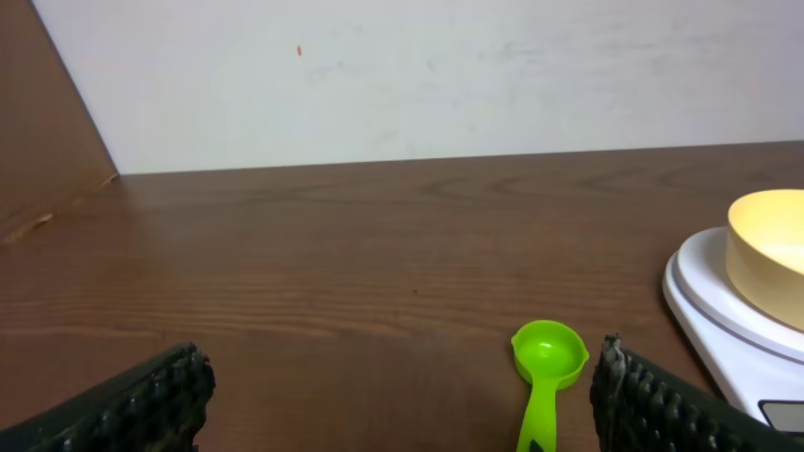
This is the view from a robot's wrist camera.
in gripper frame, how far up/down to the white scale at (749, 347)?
11 cm down
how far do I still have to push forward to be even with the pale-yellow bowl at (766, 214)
20 cm
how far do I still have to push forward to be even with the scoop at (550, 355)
14 cm
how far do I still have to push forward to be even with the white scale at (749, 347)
13 cm
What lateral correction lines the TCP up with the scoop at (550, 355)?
10 cm to the right
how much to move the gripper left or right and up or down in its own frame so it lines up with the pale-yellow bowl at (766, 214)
26 cm to the right, then 5 cm down
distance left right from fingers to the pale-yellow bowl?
26 cm to the right
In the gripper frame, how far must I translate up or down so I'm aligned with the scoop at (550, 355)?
13 cm down
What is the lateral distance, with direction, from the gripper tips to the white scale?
22 cm to the right
